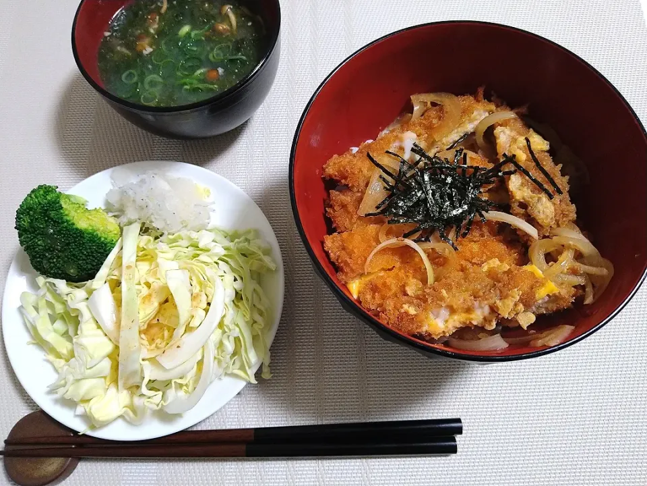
The z-distance from the camera to the shredded nori topping @ x=441, y=192 is 0.29 m.
The z-distance from the camera to the shredded cabbage is 0.31 m.
The z-distance from the camera to the sliced onion @ x=402, y=244 is 0.28 m.
The z-distance from the camera to the breaded pork cutlet @ x=477, y=254 is 0.28 m.
The z-distance from the camera to the black chopstick @ x=281, y=435 is 0.30 m.
